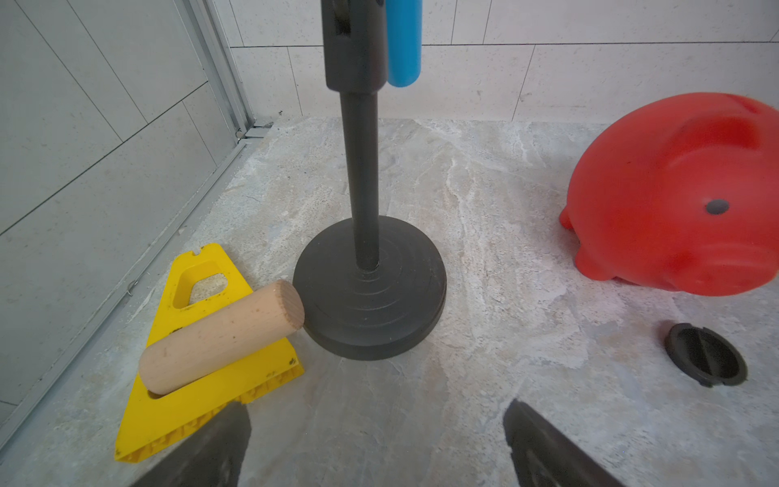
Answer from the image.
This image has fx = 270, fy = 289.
Straight-line distance, gripper fingertips to the yellow triangular toy at x=189, y=408 (inches)?
=> 4.4
L/R offset to the wooden dowel at x=224, y=337 from the tips (inches)?
=> 3.2 left
